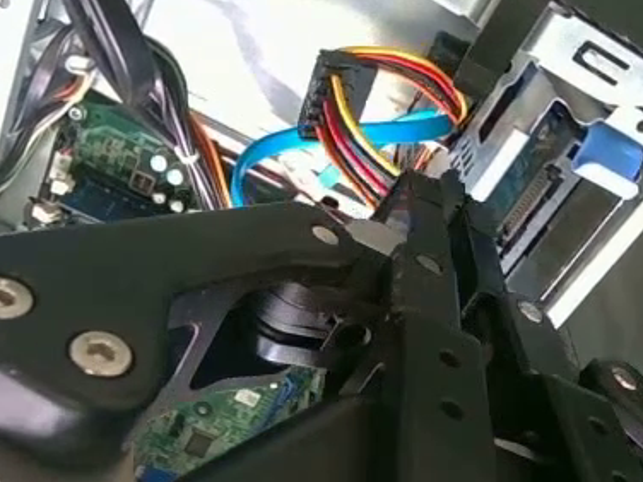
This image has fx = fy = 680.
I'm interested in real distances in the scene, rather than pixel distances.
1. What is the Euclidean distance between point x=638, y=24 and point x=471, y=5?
3.4 cm
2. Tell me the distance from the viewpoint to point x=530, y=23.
13.8 cm
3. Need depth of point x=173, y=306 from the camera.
8.6 cm
